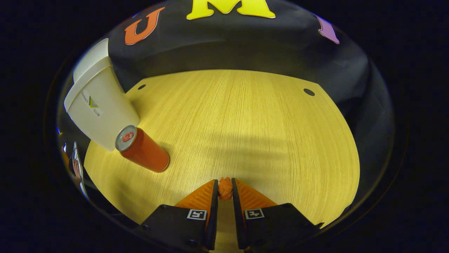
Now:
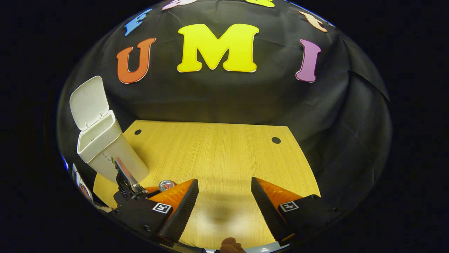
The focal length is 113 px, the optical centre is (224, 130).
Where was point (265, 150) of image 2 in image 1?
[297, 98]
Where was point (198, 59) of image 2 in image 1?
[208, 7]
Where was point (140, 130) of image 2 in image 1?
[144, 85]
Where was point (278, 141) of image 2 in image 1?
[312, 93]
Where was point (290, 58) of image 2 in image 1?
out of view
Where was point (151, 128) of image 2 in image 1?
[155, 81]
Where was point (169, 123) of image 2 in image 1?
[177, 75]
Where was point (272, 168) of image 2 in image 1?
[310, 122]
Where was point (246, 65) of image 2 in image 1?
[263, 11]
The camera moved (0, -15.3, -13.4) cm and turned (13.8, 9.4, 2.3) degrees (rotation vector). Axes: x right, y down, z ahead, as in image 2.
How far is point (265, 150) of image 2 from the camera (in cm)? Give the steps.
In image 1: (297, 98)
Lens distortion: too large to triangulate
Estimated depth ≈ 51.9 cm
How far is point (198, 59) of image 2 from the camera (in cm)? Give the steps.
In image 1: (208, 7)
Lens distortion: too large to triangulate
Estimated depth ≈ 39.5 cm
